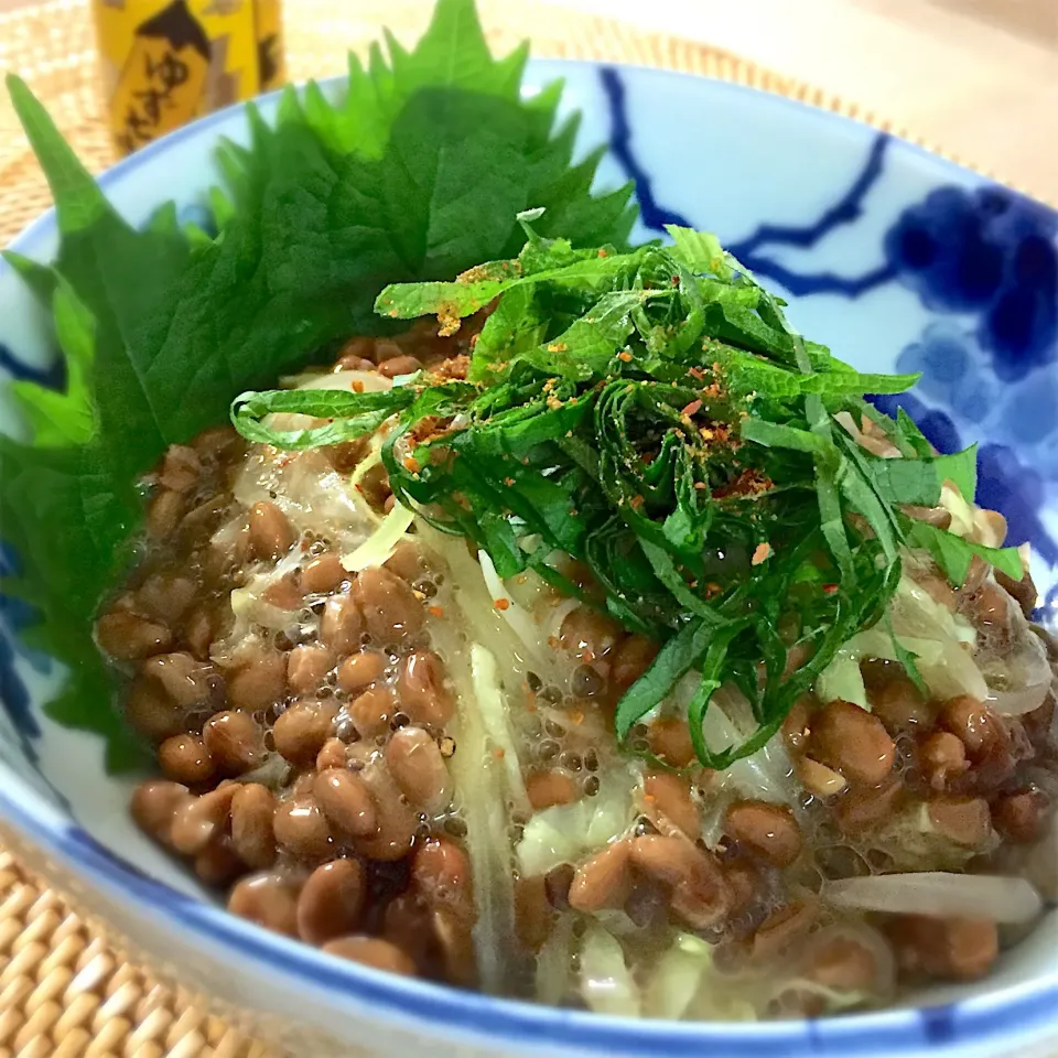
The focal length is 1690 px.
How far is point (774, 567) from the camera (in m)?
0.20
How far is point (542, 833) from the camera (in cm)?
19.5
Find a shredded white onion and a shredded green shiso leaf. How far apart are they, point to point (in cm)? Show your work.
Shredded white onion: at (939, 895), depth: about 19.7 cm
Shredded green shiso leaf: at (656, 459), depth: about 19.6 cm
Gap in the image plane: about 6.1 cm
Depth gap = 19.7 - 19.6 = 0.1 cm
Distance = sqrt(gap in the image plane^2 + depth gap^2) = sqrt(6.1^2 + 0.1^2) = 6.1 cm
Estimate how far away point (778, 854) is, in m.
0.20
